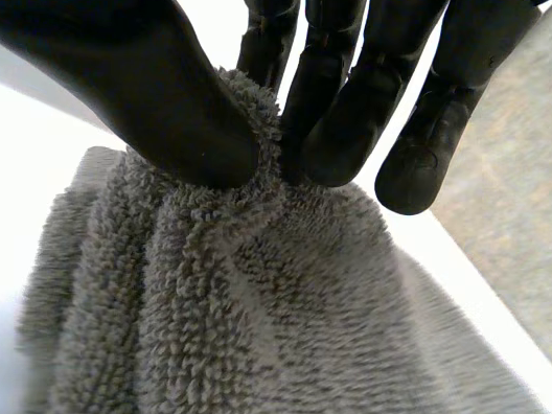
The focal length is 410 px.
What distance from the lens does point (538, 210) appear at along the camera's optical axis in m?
0.62

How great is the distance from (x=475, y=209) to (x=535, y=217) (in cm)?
9.8

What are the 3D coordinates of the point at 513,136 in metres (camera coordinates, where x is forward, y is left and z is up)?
(0.691, -0.401, 0.119)

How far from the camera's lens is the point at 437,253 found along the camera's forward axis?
0.57 meters

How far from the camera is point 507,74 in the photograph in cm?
74.0

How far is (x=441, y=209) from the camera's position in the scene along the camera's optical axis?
75.0 centimetres

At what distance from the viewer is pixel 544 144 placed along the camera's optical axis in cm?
64.8

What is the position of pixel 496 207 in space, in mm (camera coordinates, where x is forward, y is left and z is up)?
(673, -362, -1)

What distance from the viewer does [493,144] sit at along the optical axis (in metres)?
0.71

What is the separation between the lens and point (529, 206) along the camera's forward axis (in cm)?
63.2

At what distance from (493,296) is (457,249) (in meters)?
0.10

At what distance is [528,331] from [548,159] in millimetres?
267

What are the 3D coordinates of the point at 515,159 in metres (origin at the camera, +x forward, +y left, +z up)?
(0.675, -0.396, 0.078)

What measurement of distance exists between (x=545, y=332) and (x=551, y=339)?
0.036 ft

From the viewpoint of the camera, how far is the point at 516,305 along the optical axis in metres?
0.60

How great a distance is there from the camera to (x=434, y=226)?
0.69 meters
